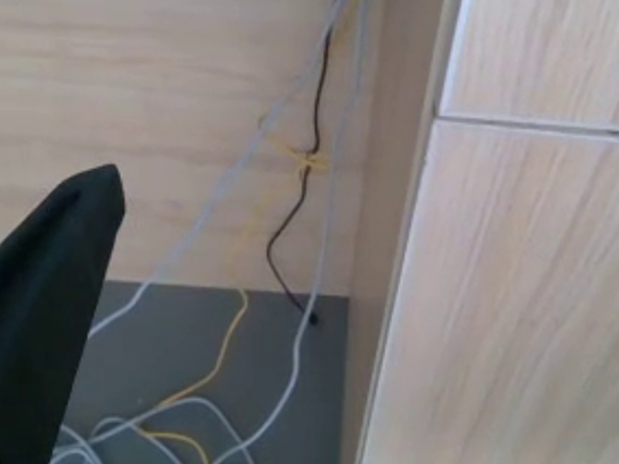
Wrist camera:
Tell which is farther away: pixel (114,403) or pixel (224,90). Pixel (114,403)
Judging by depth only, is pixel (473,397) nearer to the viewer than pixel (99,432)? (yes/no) Yes
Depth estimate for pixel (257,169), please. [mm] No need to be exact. Approx. 1118 mm
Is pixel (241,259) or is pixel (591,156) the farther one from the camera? Pixel (241,259)
